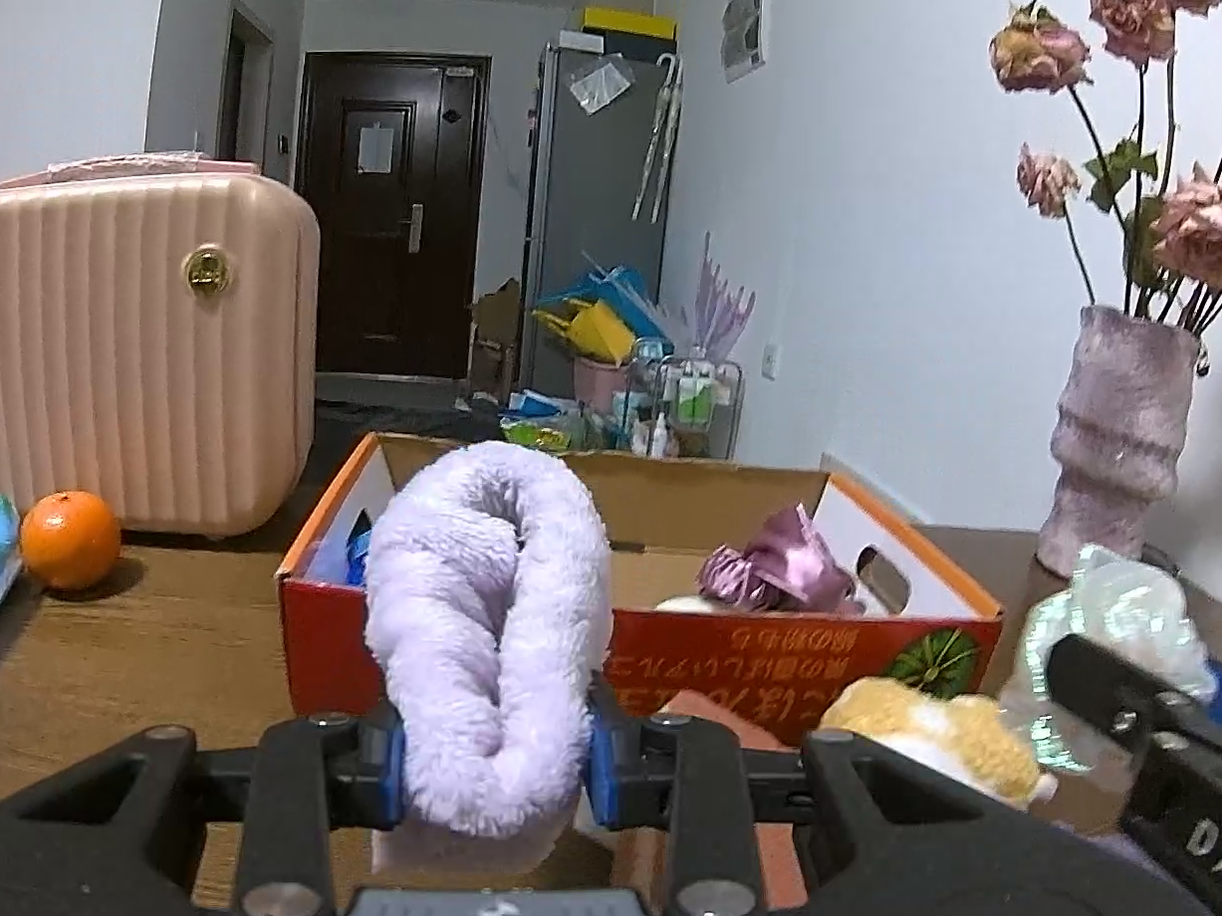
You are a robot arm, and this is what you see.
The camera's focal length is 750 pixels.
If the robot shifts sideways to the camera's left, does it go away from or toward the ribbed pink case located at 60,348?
Toward
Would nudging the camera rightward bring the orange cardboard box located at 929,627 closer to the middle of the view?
Yes
